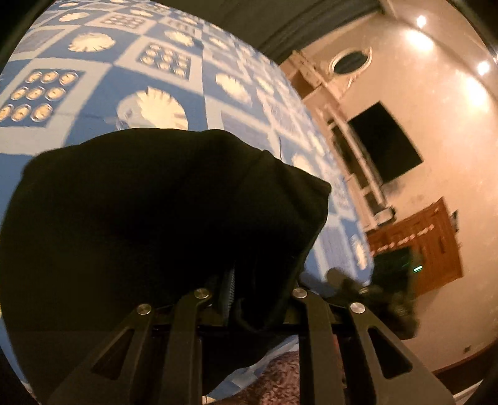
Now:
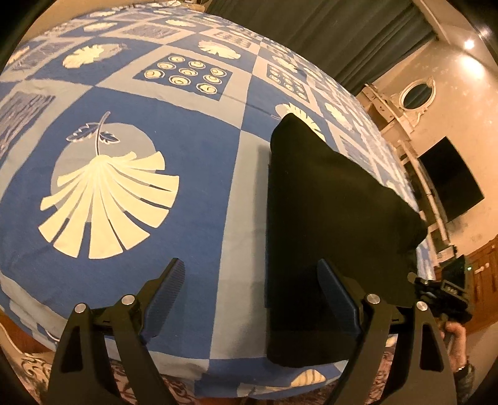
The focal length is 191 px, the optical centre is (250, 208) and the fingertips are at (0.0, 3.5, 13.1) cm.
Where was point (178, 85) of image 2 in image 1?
[17, 122]
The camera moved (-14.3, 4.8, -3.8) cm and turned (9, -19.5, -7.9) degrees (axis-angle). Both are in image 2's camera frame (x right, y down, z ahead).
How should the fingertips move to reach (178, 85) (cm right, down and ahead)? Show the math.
Match in image 1: (17, 122)
Lens distortion: too large to triangulate
Estimated depth ≈ 22.6 cm
Right of the camera ≈ -10.7 cm
Down from the camera ≈ -18.3 cm
Offset = (right, down, depth) − fingertips = (-10.7, -18.3, 22.6) − (0.0, 3.5, 13.1) = (-10.7, -21.8, 9.5) cm
Between the fingers? no
